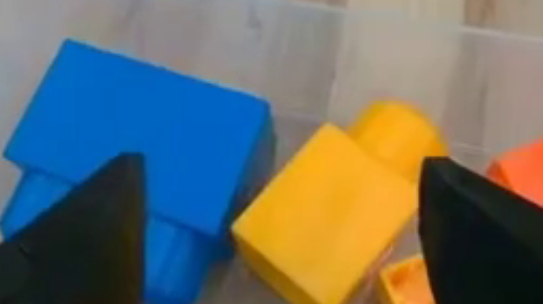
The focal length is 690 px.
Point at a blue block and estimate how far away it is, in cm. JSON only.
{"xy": [114, 105], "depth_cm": 18.7}
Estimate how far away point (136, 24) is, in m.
0.24
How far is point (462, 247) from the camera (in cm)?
8.9
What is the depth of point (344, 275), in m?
0.16
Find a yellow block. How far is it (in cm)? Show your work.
Pixel: (329, 215)
Edges: (295, 156), (391, 241)
Size in the image = sqrt((391 - 295)^2 + (241 - 156)^2) = 128 px
Physical size ≈ 3.1 cm
Depth = focal length * physical size / size in the image = 690 * 3.1 / 128 = 16.7 cm
